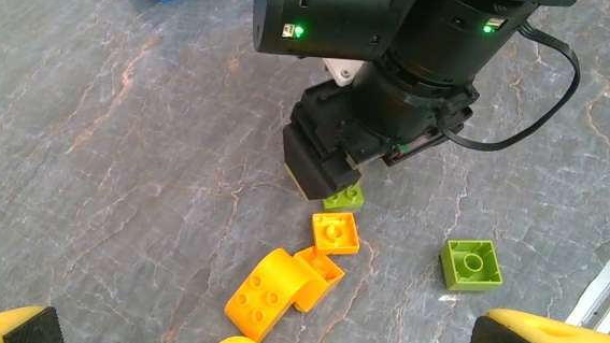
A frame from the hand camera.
1. After mirroring the image top-to-bottom, on which side of the gripper, left or right, would the orange square sit?
1. left
2. right
2
2. Suppose a robot labels objects in order along a horizontal pass, and the orange square gets an earlier label than the green square brick @ column 471, row 263. Did it start at the right or left?
1. right
2. left
2
3. Rotate the picture 270 degrees clockwise. Does the green square brick @ column 471, row 263 end up above or below the orange curved brick @ column 268, row 294?
1. above
2. below
1
